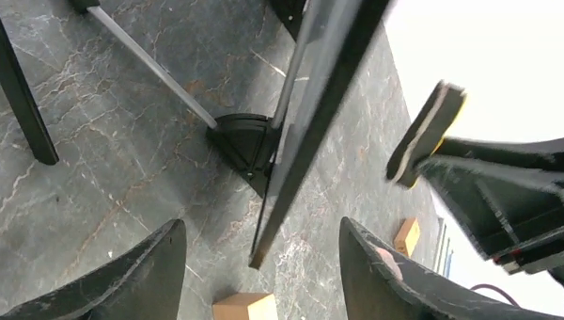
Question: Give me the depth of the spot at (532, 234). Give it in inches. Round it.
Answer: Depth: 10 inches.

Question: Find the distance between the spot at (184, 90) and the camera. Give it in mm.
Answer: 222 millimeters, roughly.

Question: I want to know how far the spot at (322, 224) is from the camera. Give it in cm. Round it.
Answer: 34 centimeters from the camera.

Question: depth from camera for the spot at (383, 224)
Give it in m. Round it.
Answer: The depth is 0.47 meters.

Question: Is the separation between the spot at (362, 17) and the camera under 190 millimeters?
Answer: Yes.

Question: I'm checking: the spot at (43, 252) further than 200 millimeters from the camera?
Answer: No.

